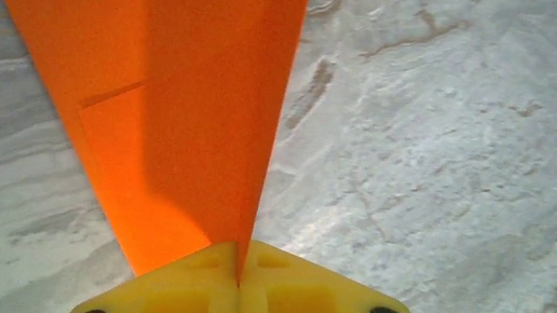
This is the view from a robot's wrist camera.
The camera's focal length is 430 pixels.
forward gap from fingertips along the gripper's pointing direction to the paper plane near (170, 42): 3.3 cm
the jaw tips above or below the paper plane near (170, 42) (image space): below
